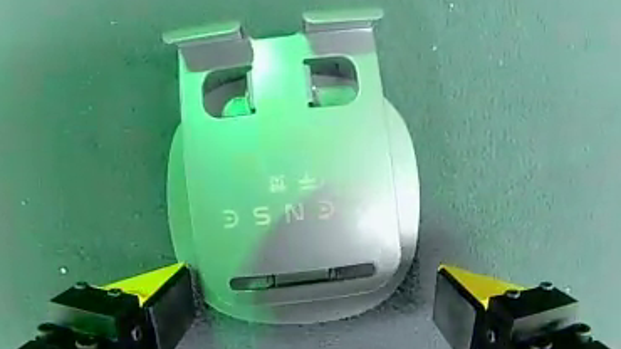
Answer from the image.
Would the metal phone stand go between two walls 19 centimetres apart? Return JSON.
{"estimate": true}
If I'm looking through this camera, how far away is the metal phone stand (cm)? Return JSON.
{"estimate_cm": 9.5}
